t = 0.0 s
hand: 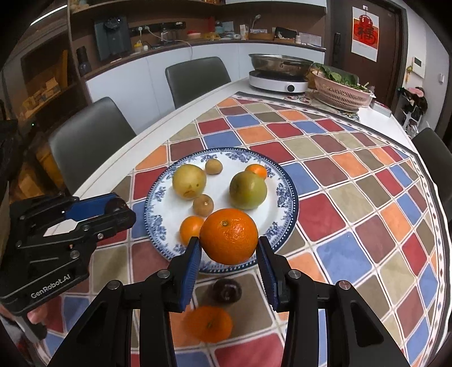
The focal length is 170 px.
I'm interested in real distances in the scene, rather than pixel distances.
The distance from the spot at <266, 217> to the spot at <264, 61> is 591 mm.
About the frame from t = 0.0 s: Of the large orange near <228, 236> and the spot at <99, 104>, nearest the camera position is the large orange near <228, 236>.
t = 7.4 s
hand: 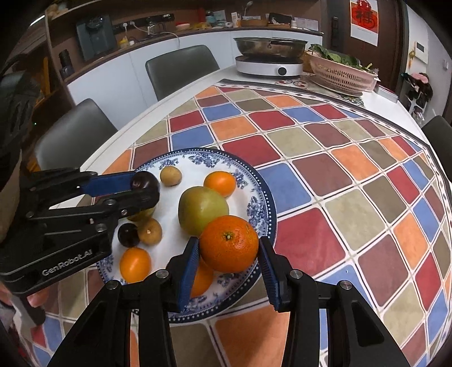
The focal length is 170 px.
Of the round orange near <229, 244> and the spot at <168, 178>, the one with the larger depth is the spot at <168, 178>.
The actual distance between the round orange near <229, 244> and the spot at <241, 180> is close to 108 mm.
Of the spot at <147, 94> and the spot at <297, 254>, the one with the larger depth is the spot at <147, 94>.
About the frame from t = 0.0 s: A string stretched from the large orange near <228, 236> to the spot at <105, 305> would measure 79 mm.
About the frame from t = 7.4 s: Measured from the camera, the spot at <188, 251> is 99 mm away.
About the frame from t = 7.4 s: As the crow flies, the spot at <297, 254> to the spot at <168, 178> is 167 mm.
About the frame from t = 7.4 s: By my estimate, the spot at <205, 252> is 108 mm from the camera.
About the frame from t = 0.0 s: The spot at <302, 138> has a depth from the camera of 347 mm.
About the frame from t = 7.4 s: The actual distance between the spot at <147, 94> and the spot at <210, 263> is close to 1075 mm.
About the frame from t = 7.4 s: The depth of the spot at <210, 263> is 108 mm.
